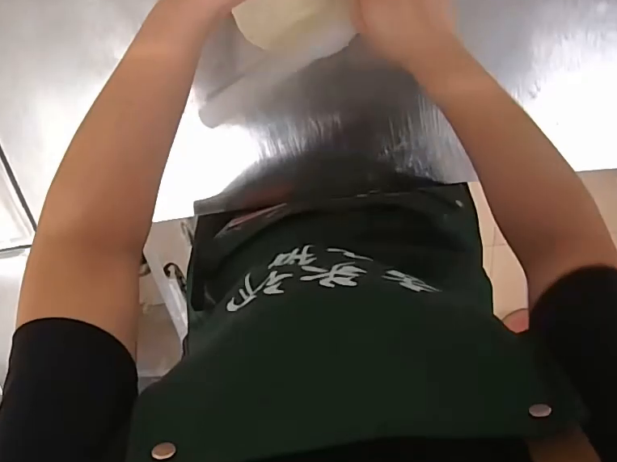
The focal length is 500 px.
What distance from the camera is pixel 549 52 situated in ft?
1.456

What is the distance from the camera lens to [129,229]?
0.318m

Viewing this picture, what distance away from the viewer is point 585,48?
43.8cm

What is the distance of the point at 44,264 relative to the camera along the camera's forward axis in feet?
0.926

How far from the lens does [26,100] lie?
1.584ft

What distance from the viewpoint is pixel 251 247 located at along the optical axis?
1.604 feet

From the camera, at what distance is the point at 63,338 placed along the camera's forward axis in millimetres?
255
